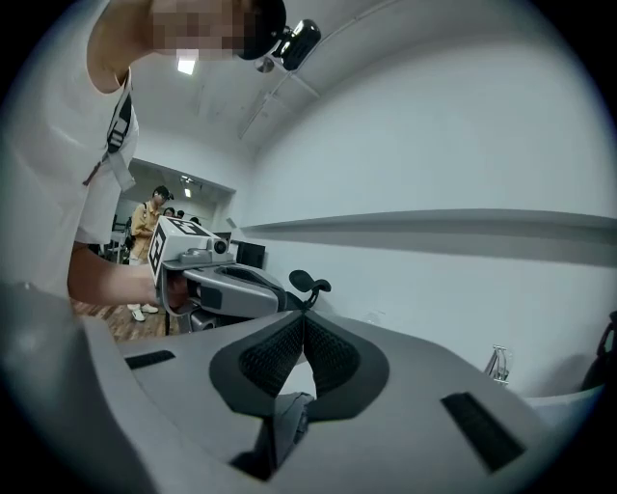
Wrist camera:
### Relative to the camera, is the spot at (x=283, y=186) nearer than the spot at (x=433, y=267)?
no

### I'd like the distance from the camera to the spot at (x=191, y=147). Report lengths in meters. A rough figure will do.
about 1.8 meters

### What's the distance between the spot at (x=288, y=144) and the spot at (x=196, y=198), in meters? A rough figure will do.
about 5.8 meters

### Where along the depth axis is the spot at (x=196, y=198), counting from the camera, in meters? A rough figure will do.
about 5.2 meters

